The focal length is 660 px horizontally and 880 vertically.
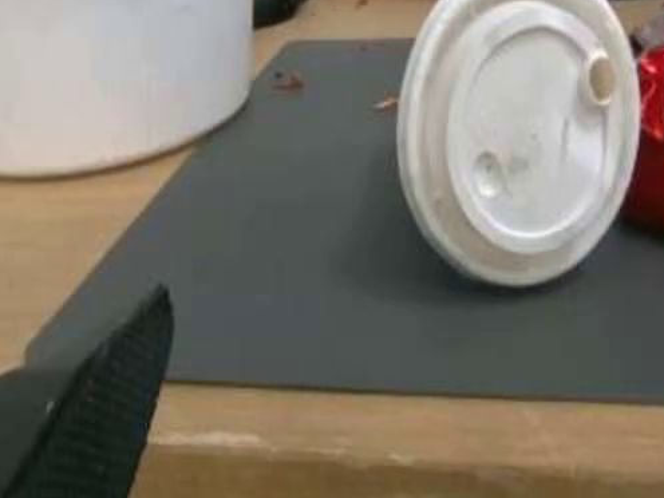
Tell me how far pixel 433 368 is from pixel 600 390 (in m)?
0.052

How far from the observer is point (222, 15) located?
15.08 inches

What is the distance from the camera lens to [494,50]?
213 millimetres

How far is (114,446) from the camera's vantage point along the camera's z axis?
0.319 feet

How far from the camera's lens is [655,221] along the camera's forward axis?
0.262m

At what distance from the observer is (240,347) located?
234mm

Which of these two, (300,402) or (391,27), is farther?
(391,27)

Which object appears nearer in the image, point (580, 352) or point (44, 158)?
point (580, 352)

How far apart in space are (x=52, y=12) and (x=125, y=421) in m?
0.272

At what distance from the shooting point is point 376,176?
1.115ft

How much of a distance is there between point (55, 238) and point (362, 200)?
14.6 centimetres

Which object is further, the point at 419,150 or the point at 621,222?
the point at 621,222

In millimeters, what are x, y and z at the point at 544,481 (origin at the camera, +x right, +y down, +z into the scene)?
(58, 47, 175)

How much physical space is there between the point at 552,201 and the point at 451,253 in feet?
0.124

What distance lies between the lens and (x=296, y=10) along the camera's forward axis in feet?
2.316

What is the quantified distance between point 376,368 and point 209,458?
56 millimetres

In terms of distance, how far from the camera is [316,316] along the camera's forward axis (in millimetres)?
244

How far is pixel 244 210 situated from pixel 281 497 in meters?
0.146

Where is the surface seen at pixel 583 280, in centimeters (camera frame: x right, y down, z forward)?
(9.5, 0.9, 24.1)

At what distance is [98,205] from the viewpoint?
0.347m

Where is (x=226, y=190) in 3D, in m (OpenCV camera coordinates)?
(-0.053, -0.023, 0.341)

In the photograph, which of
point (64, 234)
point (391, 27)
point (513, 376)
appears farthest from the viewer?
point (391, 27)

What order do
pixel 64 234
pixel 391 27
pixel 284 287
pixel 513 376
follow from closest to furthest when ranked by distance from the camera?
pixel 513 376
pixel 284 287
pixel 64 234
pixel 391 27
